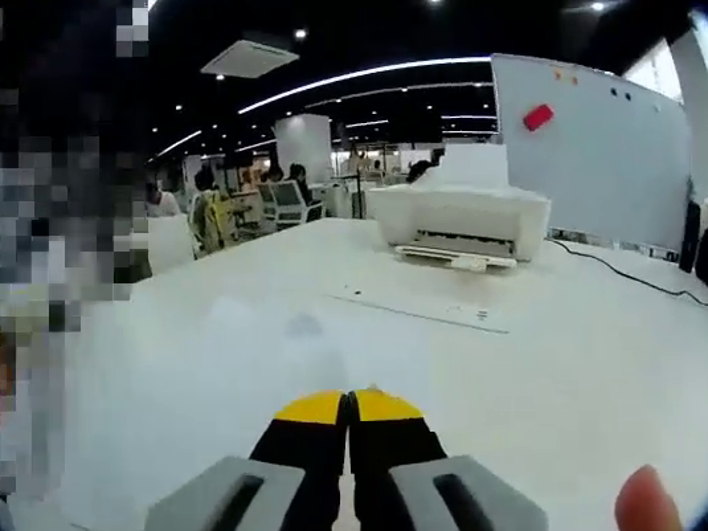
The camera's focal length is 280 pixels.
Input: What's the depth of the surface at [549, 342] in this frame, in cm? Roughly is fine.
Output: Roughly 18 centimeters
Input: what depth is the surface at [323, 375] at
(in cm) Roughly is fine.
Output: Roughly 17 centimeters
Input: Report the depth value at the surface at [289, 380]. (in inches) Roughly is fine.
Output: Roughly 7 inches
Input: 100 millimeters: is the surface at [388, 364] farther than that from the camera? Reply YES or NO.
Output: YES
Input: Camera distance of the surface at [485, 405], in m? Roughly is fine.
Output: Roughly 0.14 meters
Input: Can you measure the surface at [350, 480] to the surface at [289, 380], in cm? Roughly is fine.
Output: Roughly 8 centimeters
